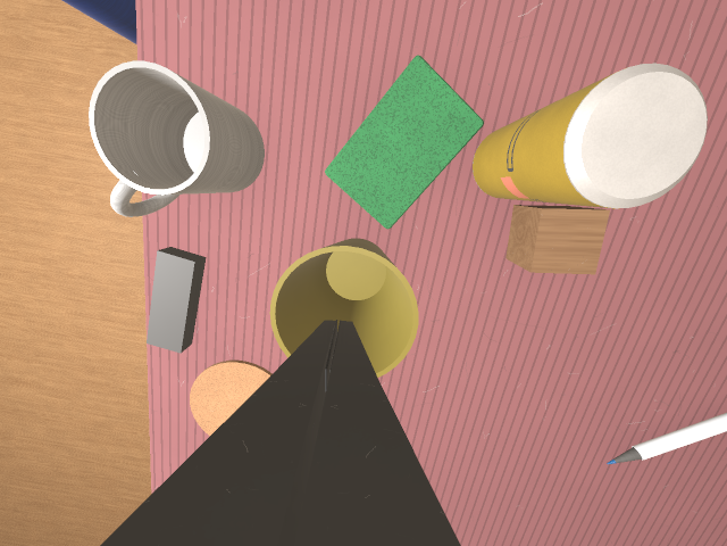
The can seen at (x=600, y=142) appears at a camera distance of 119 mm.
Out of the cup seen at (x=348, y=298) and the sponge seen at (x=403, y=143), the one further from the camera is the cup.
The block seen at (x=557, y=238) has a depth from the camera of 216 mm.
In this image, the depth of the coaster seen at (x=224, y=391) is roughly 312 mm.
